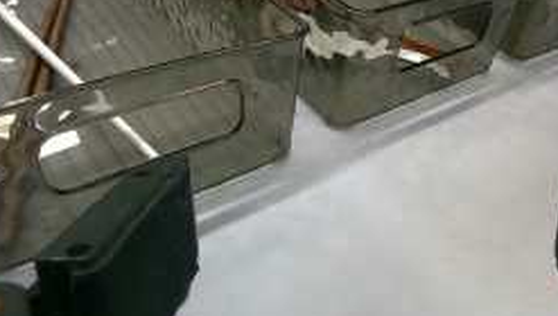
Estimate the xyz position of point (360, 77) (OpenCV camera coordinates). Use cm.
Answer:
(4.5, -4.4, 26.5)

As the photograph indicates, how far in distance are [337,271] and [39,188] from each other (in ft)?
0.400

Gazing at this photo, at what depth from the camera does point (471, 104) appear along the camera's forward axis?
1.039ft

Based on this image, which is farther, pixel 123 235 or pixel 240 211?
pixel 240 211

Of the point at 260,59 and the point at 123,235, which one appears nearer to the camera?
the point at 123,235

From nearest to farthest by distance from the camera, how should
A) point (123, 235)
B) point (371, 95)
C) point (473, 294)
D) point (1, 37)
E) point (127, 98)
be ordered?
point (123, 235) < point (127, 98) < point (473, 294) < point (371, 95) < point (1, 37)

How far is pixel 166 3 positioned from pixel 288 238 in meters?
0.206

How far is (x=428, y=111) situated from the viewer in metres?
0.307

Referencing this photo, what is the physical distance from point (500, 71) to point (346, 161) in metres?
0.167

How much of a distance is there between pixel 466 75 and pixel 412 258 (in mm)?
166

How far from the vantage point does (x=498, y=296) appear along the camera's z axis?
208 millimetres

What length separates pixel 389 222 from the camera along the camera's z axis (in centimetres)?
23.7

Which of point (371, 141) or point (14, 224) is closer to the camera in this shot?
point (14, 224)

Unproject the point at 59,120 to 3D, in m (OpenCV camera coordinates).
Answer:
(-0.074, -0.013, 0.178)

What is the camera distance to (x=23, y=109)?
6.64 inches

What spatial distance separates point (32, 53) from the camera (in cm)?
30.6

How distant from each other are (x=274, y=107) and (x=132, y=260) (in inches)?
6.54

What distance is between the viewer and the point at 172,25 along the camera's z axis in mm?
352

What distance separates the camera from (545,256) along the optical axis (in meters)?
0.226

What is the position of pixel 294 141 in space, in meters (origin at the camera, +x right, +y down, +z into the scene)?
(0.010, -0.010, 0.279)

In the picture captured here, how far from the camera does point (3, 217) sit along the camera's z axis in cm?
19.1

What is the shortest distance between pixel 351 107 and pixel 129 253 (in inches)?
8.59

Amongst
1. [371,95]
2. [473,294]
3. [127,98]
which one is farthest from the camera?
[371,95]
